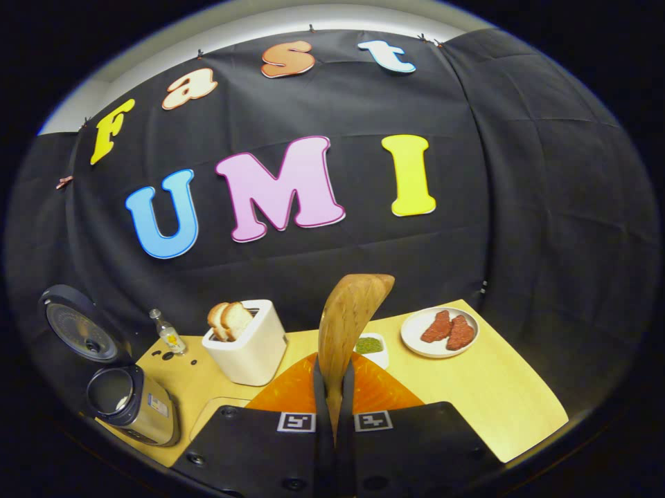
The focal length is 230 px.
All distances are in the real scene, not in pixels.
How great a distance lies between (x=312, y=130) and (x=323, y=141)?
0.056 metres

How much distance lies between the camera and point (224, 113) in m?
0.542

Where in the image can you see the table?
[497, 398]

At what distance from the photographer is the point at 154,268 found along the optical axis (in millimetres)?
619

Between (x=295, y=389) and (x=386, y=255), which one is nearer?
(x=295, y=389)

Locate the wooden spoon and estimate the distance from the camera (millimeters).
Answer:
(348, 315), 102 millimeters

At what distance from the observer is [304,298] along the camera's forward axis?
727 millimetres

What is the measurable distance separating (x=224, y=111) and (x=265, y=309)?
72.2cm

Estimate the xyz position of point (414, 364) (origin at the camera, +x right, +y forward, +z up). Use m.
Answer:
(0.185, 0.414, -0.292)

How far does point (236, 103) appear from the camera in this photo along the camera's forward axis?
0.537 m

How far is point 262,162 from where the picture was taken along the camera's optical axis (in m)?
0.606

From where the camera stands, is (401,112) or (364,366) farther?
(401,112)

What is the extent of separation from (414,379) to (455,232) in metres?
0.590

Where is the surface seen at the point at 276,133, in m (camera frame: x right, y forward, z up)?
(-0.171, 0.587, 0.404)

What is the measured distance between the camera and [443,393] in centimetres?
30.3

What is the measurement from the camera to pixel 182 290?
671 mm

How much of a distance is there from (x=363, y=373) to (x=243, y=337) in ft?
1.241

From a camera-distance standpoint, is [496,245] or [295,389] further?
[496,245]

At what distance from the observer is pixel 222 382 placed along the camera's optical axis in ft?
1.391
